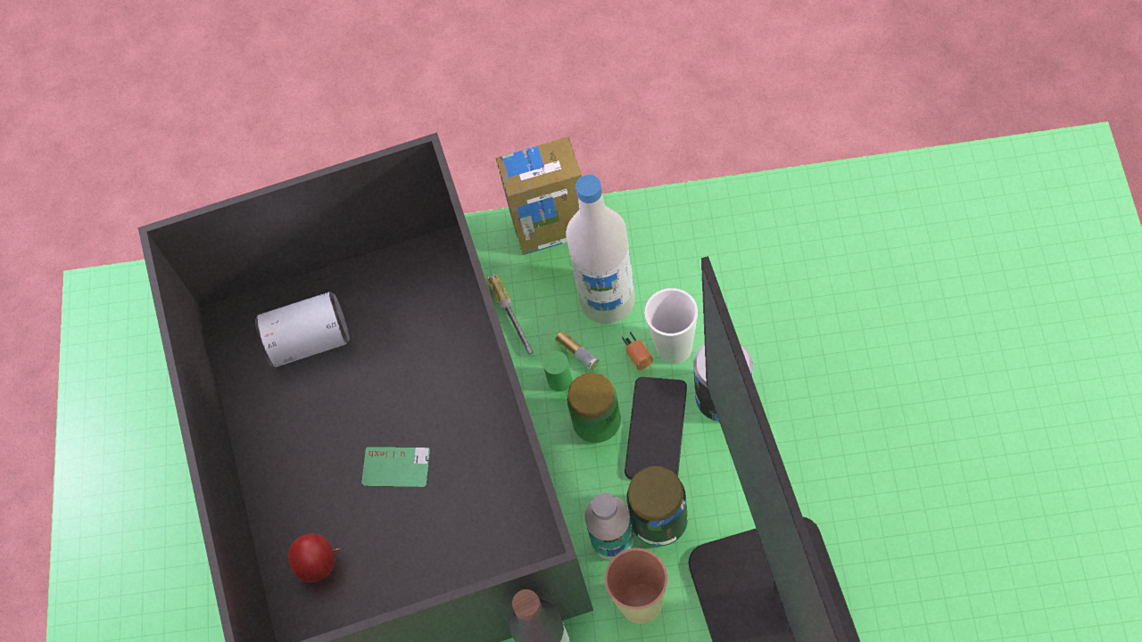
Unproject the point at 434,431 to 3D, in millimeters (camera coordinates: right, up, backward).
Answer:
(-180, -146, -2010)

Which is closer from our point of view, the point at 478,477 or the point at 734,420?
the point at 734,420

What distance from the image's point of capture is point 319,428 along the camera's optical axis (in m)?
2.027

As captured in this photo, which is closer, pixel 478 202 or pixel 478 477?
pixel 478 477

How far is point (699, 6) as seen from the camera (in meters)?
3.089

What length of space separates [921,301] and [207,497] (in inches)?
37.61

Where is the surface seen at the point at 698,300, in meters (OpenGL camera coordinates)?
(0.172, 0.027, -2.059)

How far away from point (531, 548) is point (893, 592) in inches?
17.80

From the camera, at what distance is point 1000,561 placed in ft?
6.117

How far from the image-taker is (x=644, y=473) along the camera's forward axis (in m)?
1.843

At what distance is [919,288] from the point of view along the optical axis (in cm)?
203.6

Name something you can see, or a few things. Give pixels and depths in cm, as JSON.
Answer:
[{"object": "can", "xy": [302, 329], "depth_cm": 201.6}, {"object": "cylinder", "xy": [557, 371], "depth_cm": 197.1}]

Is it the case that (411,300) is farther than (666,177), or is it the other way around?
(666,177)

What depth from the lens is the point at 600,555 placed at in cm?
191.1

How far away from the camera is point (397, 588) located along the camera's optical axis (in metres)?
1.920

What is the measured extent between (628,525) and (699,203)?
1.674ft

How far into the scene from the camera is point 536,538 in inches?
76.04

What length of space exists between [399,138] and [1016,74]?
1.213m
